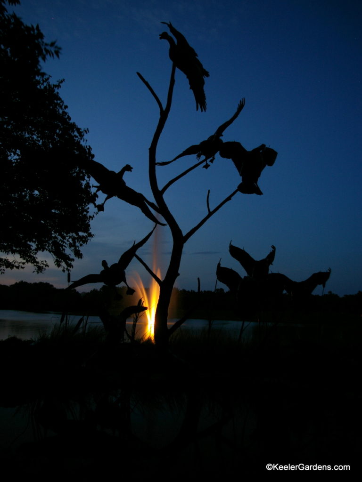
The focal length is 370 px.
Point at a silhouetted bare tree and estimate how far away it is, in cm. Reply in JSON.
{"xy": [201, 152], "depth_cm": 392.3}
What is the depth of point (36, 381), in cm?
423.0
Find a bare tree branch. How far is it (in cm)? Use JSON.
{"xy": [208, 216], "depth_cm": 398.8}
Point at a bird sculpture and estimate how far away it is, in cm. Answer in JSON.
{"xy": [186, 63], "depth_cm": 367.9}
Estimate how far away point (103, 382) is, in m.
4.29
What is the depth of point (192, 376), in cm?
335.8
